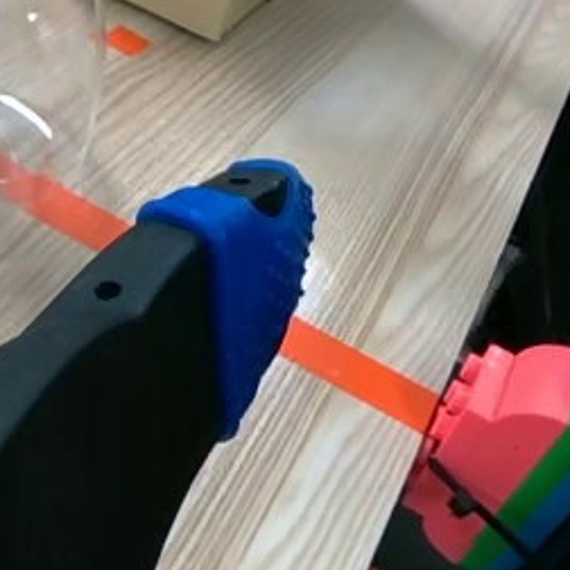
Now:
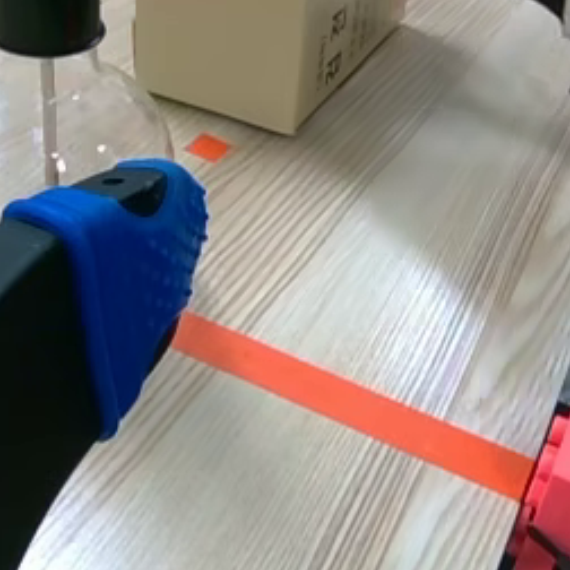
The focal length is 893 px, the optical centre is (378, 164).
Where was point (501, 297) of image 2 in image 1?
[418, 230]
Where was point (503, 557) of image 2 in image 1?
[403, 486]
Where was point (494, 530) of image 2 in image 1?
[396, 459]
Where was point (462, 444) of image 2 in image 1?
[371, 372]
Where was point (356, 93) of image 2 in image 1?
[283, 10]
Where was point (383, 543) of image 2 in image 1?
[286, 462]
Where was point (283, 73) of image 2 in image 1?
out of view
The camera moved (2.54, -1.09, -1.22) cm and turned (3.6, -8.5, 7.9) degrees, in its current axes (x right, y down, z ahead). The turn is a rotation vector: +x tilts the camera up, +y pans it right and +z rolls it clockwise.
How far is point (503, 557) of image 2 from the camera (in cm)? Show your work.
Match in image 1: (403, 486)
Lens distortion: small
Corrected for the turn = (403, 486) rotated by (-3.6, 8.5, -7.9) degrees = (590, 542)
Parallax in x = 590 − 503 = 87 px
Pixels from centre = 590 − 378 = 212 px
Depth = (focal length × move right − pixels from centre × move ahead) ÷ parallax = (893 × 2.54 − 212 × (-1.22)) ÷ 87 = (2268.22 − (-258.64)) ÷ 87 = 2526.86 ÷ 87 = 29.0 cm
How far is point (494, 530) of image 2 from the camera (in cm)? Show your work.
Match in image 1: (396, 459)
Lens distortion: small
Corrected for the turn = (396, 459) rotated by (-3.6, 8.5, -7.9) degrees = (578, 514)
Parallax in x = 578 − 494 = 84 px
Pixels from centre = 578 − 378 = 200 px
Depth = (focal length × move right − pixels from centre × move ahead) ÷ parallax = (893 × 2.54 − 200 × (-1.22)) ÷ 84 = (2268.22 − (-244)) ÷ 84 = 2512.22 ÷ 84 = 29.9 cm
